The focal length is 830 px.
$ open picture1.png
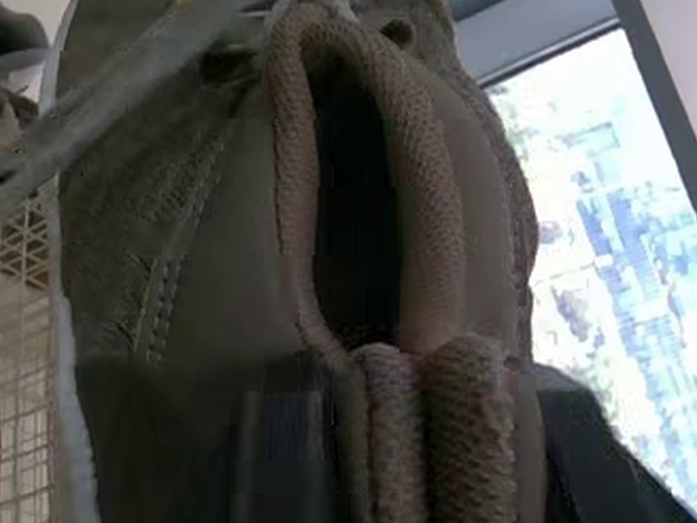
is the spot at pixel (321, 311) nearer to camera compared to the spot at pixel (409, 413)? No
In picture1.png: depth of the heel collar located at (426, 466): Approx. 2.7 in
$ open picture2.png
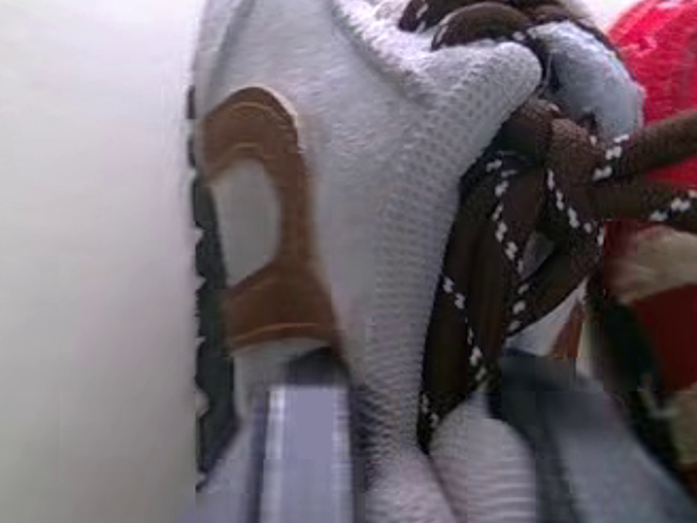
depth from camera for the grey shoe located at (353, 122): Approx. 3.4 in
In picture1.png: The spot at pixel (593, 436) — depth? Approx. 2.8 in
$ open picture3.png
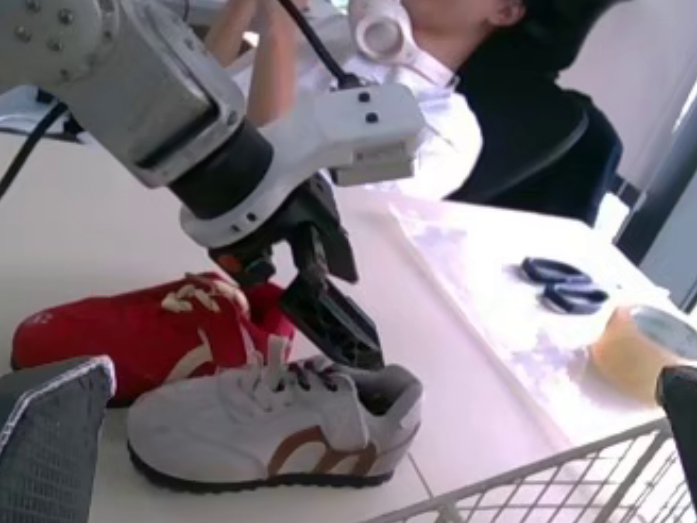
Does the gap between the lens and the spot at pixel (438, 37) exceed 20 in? Yes
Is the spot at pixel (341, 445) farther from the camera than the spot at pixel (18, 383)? Yes
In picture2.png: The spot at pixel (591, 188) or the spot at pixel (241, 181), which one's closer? The spot at pixel (591, 188)
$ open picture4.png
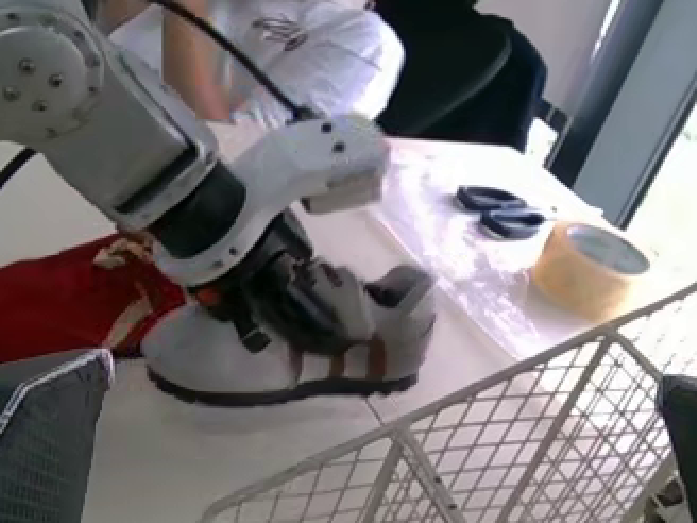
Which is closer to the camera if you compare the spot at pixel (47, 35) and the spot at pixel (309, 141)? The spot at pixel (47, 35)
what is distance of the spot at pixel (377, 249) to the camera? Approx. 24.9 in
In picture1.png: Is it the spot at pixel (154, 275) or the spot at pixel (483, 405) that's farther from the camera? The spot at pixel (154, 275)
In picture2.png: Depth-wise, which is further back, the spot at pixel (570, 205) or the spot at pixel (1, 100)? The spot at pixel (1, 100)
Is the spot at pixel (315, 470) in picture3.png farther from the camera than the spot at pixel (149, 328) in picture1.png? Yes
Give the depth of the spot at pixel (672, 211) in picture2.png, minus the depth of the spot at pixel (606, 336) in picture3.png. -21.5 in
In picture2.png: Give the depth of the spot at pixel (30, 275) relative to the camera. Approx. 5.8 in
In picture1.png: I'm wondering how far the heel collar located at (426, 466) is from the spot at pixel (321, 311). Approx. 1.2 in
